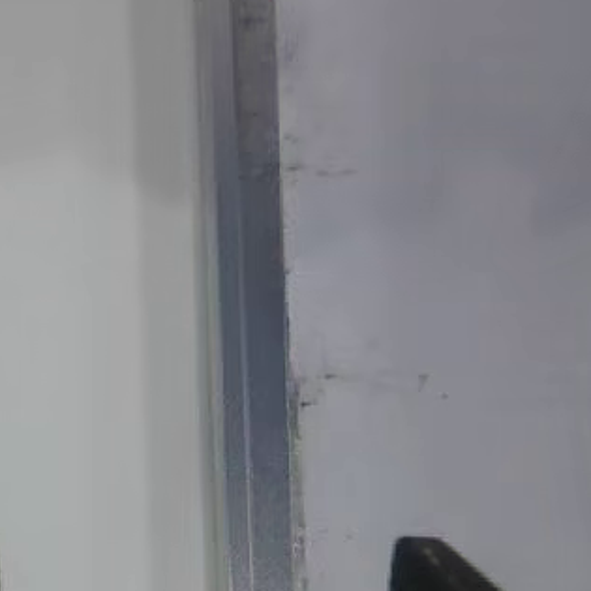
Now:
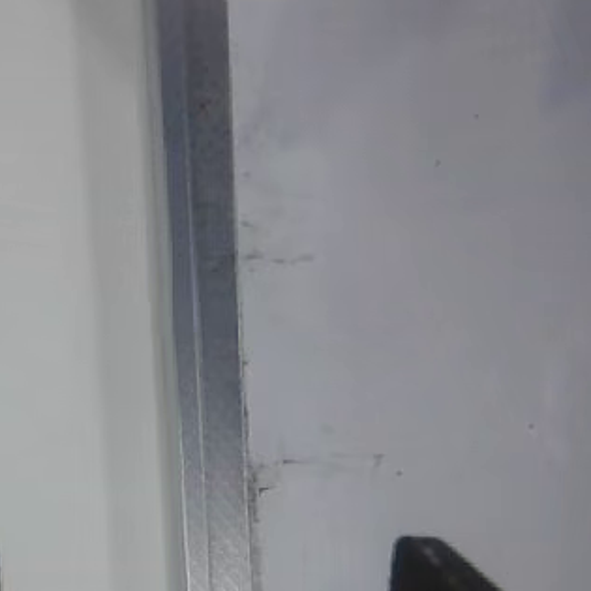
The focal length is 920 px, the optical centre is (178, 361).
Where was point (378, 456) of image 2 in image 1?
[422, 378]
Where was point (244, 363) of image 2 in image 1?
[287, 272]
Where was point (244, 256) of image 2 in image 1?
[288, 167]
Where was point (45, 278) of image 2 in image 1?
[93, 181]
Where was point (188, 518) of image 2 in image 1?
[228, 431]
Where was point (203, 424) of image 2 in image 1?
[245, 333]
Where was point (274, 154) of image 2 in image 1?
[317, 71]
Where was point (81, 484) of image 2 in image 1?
[120, 392]
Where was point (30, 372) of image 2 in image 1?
[74, 273]
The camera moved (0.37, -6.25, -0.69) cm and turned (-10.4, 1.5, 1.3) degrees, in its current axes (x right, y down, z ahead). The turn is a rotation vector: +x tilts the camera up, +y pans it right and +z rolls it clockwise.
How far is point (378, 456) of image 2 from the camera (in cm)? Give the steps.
In image 1: (422, 378)
Lens distortion: small
Without the rotation = (422, 378) rotated by (10.4, -1.5, -1.3) degrees = (398, 205)
Shift in y = 205 - 456 = -251 px
Pixels from centre = 205 - 361 = -156 px
Depth = (focal length × move down - pixels from centre × move ahead) / shift = (920 × (-6.25) - (-156) × (-0.69)) / (-251) = (-5750 - 107.64) / (-251) = -5857.64 / (-251) = 23.3 cm
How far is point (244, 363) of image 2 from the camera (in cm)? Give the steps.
In image 1: (287, 272)
Lens distortion: small
Without the rotation = (287, 272) rotated by (10.4, -1.5, -1.3) degrees = (262, 97)
Shift in y = 97 - 363 = -266 px
Pixels from centre = 97 - 361 = -264 px
Depth = (focal length × move down - pixels from centre × move ahead) / shift = (920 × (-6.25) - (-264) × (-0.69)) / (-266) = (-5750 - 182.16) / (-266) = -5932.16 / (-266) = 22.3 cm
